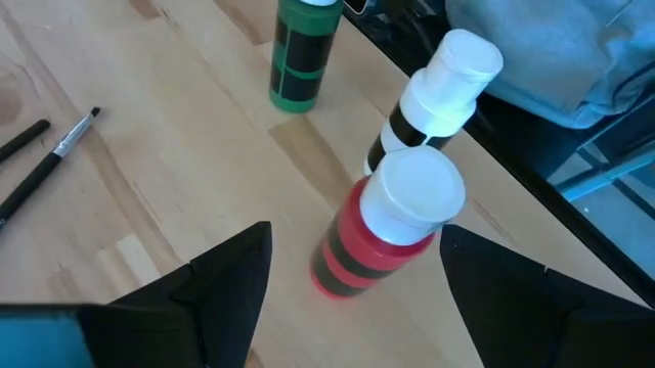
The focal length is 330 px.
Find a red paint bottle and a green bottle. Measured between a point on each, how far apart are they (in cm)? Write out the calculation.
Red paint bottle: pixel (384, 230), depth ≈ 10.4 cm
Green bottle: pixel (303, 51), depth ≈ 18.2 cm
Offset in the image plane ≈ 9.4 cm
Depth offset = 18.2 - 10.4 = 7.8 cm
Straight-line distance = sqrt(offset in the image plane^2 + depth offset^2) = sqrt(9.4^2 + 7.8^2) = 12.2 cm
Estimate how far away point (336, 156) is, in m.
0.216
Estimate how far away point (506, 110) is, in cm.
57.6
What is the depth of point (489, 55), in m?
0.136
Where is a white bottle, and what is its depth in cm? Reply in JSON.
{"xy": [435, 97], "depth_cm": 14.6}
